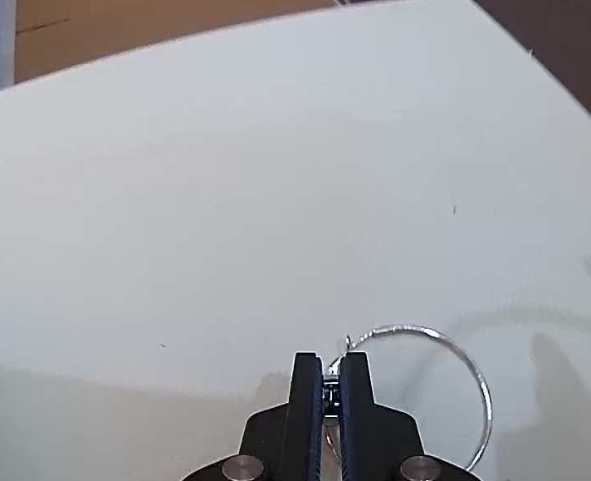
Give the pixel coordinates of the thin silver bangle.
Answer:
(455, 365)

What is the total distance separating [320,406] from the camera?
101 millimetres

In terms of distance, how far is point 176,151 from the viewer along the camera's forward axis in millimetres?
177

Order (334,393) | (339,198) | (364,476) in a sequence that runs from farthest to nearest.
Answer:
(339,198) → (334,393) → (364,476)

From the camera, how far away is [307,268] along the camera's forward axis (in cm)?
15.8

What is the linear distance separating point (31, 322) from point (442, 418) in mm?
123

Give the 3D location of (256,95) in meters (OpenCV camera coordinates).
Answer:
(-0.016, -0.057, 0.196)

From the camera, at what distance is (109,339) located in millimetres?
138

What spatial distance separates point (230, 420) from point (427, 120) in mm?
138

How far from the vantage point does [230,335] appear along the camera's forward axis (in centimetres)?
14.4

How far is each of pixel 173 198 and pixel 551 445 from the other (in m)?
0.145

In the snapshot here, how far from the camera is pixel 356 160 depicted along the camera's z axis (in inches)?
7.22

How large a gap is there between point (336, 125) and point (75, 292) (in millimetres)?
112

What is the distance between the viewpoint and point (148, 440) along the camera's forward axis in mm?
125

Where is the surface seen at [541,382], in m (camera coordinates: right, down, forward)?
(0.077, 0.045, 0.144)

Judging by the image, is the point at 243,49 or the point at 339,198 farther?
the point at 243,49

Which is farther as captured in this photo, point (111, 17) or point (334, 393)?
point (111, 17)

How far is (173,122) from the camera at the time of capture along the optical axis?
184 millimetres
